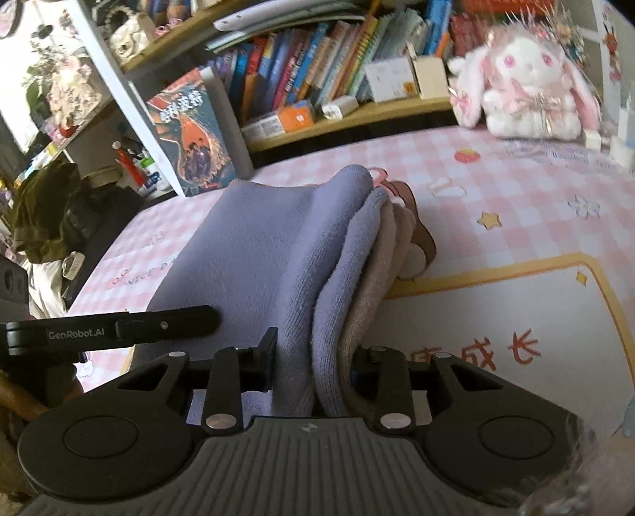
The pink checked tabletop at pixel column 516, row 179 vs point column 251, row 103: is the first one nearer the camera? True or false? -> true
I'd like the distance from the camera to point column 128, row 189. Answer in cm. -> 68.7 cm
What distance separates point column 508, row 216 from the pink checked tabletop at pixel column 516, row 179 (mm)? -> 74 mm
